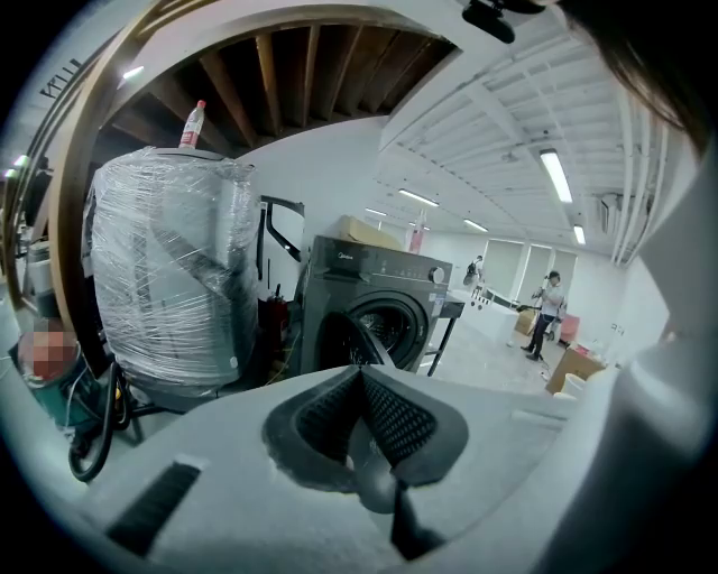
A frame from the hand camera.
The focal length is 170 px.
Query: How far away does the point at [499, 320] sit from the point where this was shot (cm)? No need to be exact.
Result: 261 cm
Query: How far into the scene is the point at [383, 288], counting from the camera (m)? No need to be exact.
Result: 0.60 m
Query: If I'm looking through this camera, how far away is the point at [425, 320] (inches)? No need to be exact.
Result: 28 in
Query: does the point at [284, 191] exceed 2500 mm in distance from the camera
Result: No
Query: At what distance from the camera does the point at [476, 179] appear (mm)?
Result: 2600 mm
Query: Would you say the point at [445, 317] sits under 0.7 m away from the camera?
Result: No
